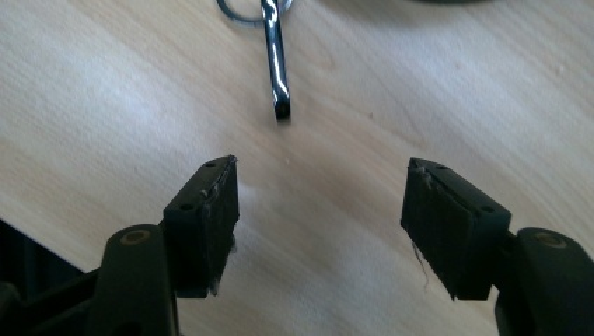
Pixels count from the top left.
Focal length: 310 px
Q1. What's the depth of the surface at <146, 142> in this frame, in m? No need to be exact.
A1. about 0.12 metres

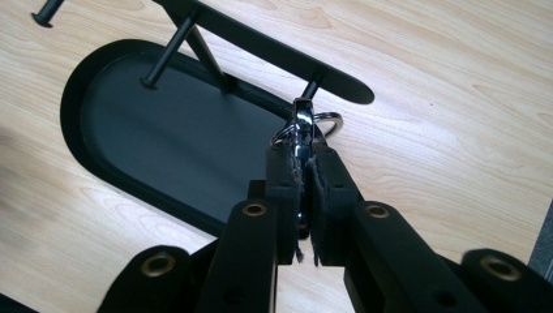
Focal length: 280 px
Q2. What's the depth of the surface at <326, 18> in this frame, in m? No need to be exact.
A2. about 0.33 metres

